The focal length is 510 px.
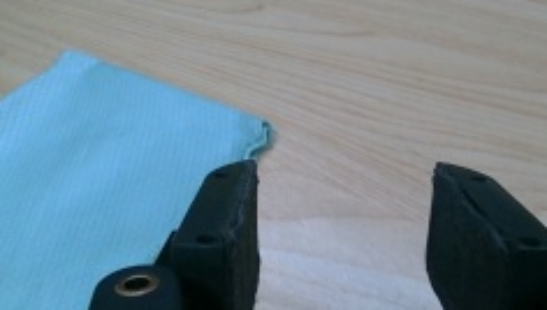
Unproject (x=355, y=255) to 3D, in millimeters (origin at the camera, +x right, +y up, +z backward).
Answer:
(28, -35, -170)

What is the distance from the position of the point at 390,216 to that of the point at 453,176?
0.306ft

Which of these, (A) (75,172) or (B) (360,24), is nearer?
(A) (75,172)

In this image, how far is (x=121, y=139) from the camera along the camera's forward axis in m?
0.224

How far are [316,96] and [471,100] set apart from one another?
2.64 inches

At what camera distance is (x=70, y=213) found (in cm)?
20.1

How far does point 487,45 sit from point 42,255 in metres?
0.211

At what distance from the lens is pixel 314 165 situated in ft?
0.656

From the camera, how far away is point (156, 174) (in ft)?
0.682

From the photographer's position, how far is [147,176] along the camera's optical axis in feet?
0.682

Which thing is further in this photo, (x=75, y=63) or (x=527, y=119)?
(x=75, y=63)

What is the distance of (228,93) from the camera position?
0.237 meters

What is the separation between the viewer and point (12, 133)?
23.9cm

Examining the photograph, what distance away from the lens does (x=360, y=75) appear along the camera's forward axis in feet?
0.763

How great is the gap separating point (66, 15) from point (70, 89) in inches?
2.97

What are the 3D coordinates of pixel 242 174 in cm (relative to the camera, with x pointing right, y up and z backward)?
(-0.6, -0.4, -9.5)

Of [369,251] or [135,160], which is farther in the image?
[135,160]

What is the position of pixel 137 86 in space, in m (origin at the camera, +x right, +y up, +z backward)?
(-0.064, 0.032, -0.248)

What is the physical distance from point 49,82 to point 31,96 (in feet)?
0.037

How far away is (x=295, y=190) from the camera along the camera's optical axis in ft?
0.631

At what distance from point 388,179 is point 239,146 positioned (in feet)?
0.204

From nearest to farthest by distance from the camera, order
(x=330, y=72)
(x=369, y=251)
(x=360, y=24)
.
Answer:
1. (x=369, y=251)
2. (x=330, y=72)
3. (x=360, y=24)

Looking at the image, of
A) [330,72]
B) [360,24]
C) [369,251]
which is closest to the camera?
[369,251]
